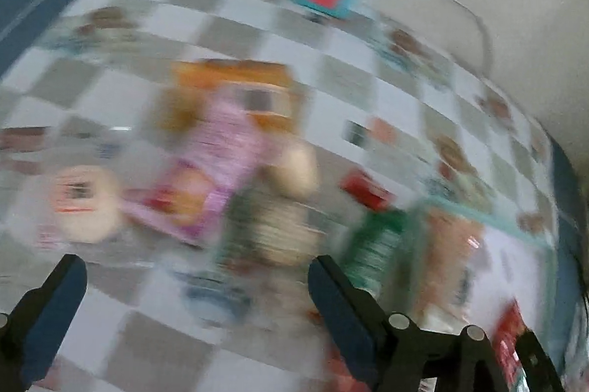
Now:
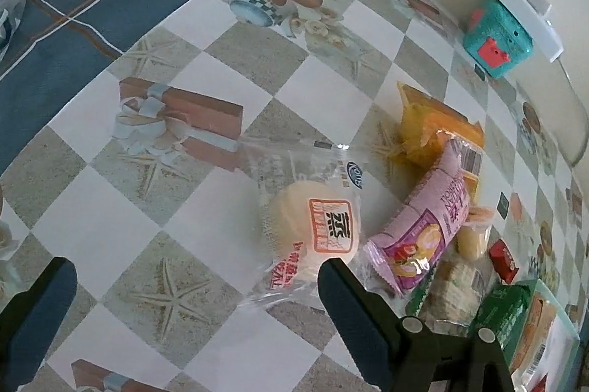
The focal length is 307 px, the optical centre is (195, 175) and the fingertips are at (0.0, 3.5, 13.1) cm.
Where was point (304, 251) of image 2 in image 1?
[56, 215]
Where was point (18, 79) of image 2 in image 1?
out of view
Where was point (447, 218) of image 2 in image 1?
[206, 160]
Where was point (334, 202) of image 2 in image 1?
[76, 174]
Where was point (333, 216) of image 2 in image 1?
[74, 185]
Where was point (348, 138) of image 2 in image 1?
[129, 123]
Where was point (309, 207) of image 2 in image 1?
[57, 182]
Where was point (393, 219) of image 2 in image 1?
[165, 176]
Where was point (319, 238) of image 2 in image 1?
[60, 202]
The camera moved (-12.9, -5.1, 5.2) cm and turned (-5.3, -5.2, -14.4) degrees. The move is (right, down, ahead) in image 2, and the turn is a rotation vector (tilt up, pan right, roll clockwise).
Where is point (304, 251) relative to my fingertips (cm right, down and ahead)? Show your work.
Same point in image 1: (56, 215)
Lens distortion: too large to triangulate
Depth by eye ≈ 13.7 cm
Right of the camera ≈ 5.2 cm
Down from the camera ≈ 3.6 cm
Offset = (right, down, depth) − fingertips = (5.2, 3.6, 13.7) − (0.0, 3.5, 13.1) = (5.2, 0.1, 0.6) cm
Would the fingertips close on that exact spot? no
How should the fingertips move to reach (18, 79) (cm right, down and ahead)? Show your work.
Same point in image 1: out of view, so can't triangulate
Depth by eye ≈ 22.0 cm
Right of the camera ≈ -15.0 cm
Down from the camera ≈ -8.1 cm
Offset = (right, down, depth) − fingertips = (-15.0, -8.1, 22.0) − (0.0, 3.5, 13.1) = (-15.0, -11.6, 8.9) cm
Would the fingertips close on that exact spot? no
